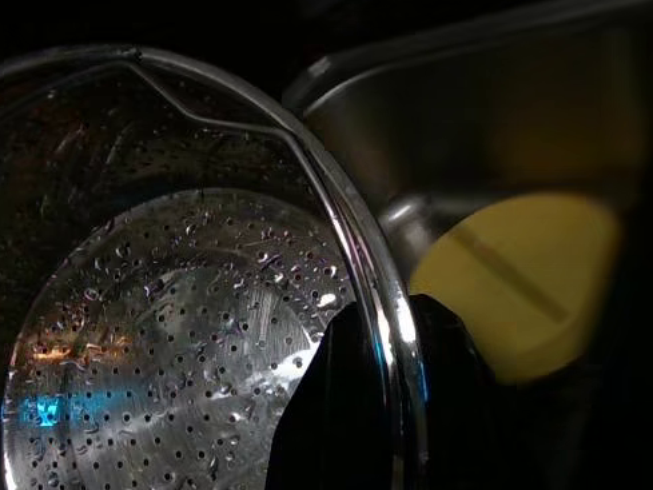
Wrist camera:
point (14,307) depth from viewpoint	16.9 cm
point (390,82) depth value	51.9 cm
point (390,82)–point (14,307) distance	42.2 cm
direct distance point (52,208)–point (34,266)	2.2 cm
